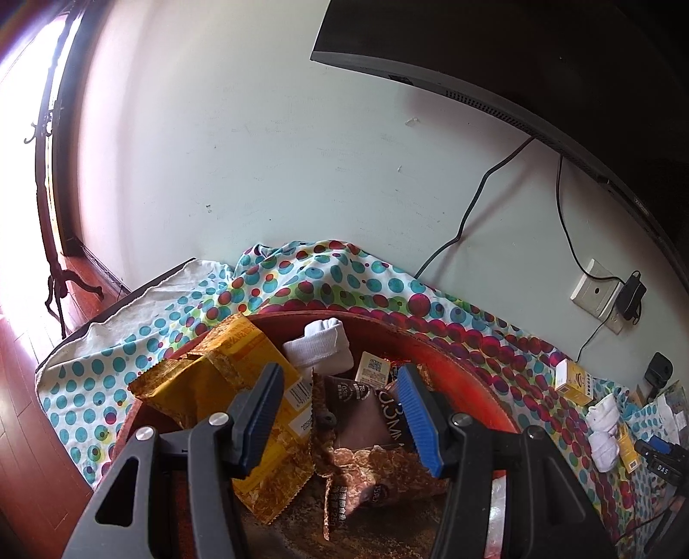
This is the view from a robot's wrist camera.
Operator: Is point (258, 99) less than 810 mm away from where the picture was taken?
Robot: yep
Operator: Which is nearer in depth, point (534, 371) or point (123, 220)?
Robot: point (534, 371)
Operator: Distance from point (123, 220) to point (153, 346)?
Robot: 705 mm
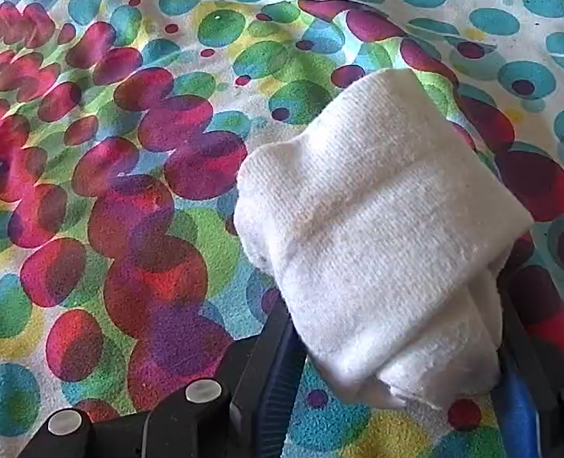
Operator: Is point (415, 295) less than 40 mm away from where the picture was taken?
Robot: nope
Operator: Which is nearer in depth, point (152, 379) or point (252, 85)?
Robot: point (152, 379)
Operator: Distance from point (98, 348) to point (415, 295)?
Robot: 101 mm
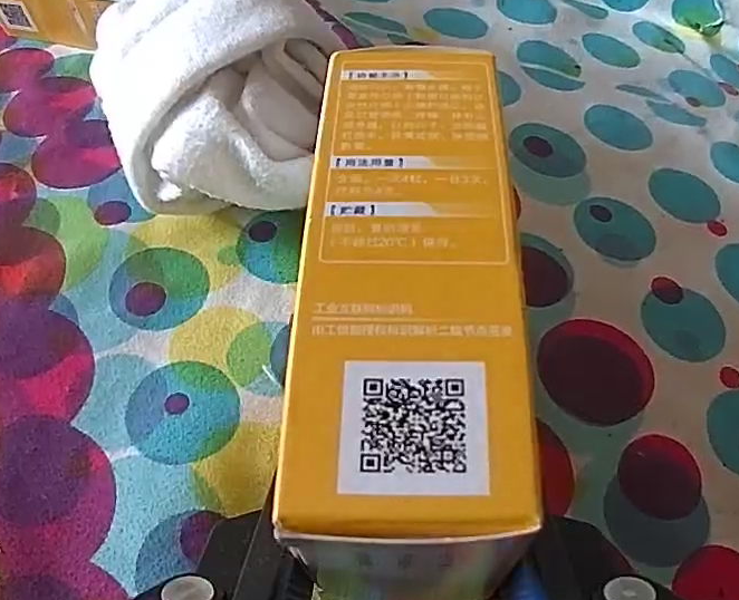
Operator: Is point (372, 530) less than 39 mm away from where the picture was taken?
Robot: nope
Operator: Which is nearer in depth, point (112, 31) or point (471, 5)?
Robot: point (112, 31)
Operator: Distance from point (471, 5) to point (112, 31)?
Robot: 152 mm
